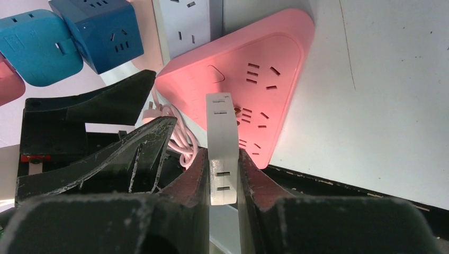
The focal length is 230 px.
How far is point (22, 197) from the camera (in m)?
0.155
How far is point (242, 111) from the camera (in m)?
0.180
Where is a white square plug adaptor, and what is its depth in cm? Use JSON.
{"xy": [223, 153], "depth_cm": 12.0}
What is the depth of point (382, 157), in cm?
16.1
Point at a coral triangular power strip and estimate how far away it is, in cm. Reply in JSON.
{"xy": [248, 64], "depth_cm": 14.5}
